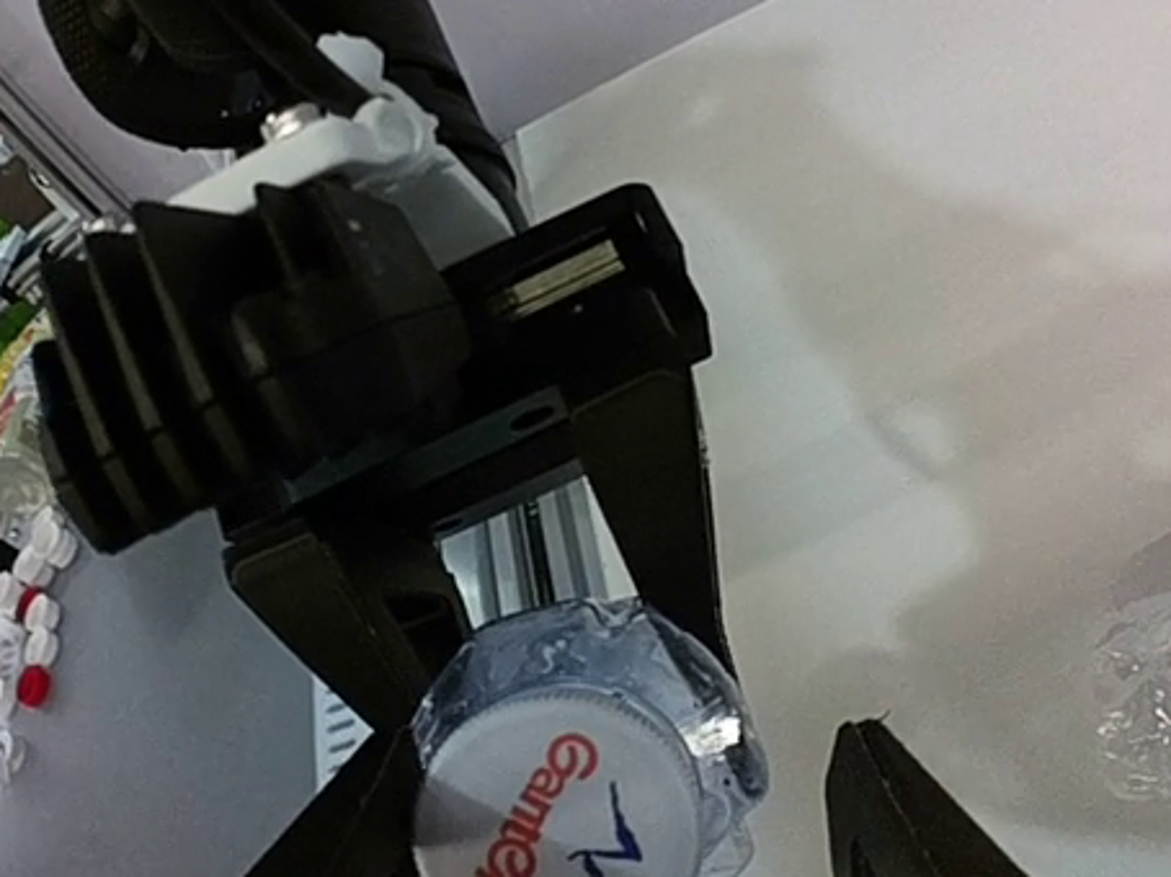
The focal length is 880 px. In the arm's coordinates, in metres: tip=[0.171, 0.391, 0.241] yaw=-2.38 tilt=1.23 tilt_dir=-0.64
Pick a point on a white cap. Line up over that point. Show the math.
White cap: pixel (563, 800)
Spot straight below the gripper: (625, 772)
Offset right in the image ≈ -0.001 m
Offset up in the image ≈ -0.006 m
Image right, in the arm's axes = (cos(yaw), sin(yaw)) = (cos(-2.38), sin(-2.38)) = (-0.724, -0.690)
Image up, in the arm's axes = (-sin(yaw), cos(yaw)) = (0.690, -0.724)
Move = offset right × image right + offset up × image up = -0.001 × (-0.724, -0.690) + (-0.006) × (0.690, -0.724) = (-0.003, 0.005) m
Target = tip + move = (0.171, 0.391) + (-0.003, 0.005) = (0.168, 0.396) m
Length of the move = √((-0.003)² + 0.005²) = 0.006 m
Lined up before the move (within 0.02 m)? 0.006 < 0.02, so yes
